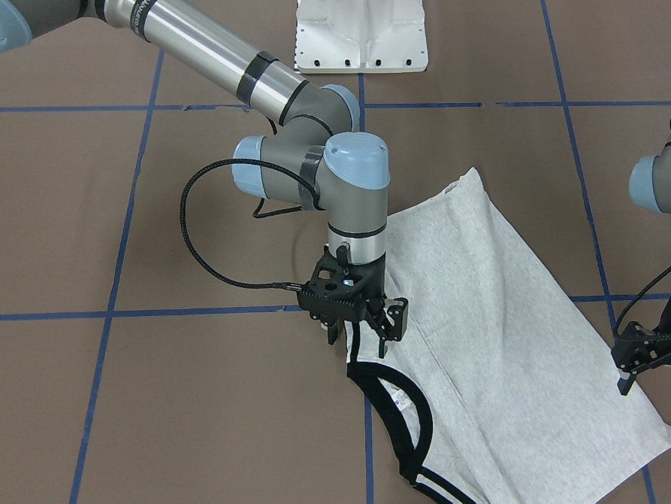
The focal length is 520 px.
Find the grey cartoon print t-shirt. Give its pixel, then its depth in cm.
(515, 404), 77.0 cm
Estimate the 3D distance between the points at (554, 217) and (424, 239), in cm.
23.9
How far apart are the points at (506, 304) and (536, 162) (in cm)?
29.0
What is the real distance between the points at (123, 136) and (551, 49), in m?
0.856
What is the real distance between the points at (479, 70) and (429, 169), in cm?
26.4
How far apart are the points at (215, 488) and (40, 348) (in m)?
0.343
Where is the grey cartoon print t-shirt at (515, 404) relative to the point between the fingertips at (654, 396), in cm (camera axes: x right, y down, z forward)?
-17.0, 3.5, 7.4
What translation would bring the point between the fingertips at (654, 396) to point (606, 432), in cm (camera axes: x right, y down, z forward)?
-4.3, 6.9, 5.4
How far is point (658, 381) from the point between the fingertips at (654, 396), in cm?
12.7
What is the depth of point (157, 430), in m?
0.746
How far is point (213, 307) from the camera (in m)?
0.821
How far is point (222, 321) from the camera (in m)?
0.814
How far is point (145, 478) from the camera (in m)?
0.719
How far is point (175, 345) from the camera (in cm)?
79.3
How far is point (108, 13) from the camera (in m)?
0.689
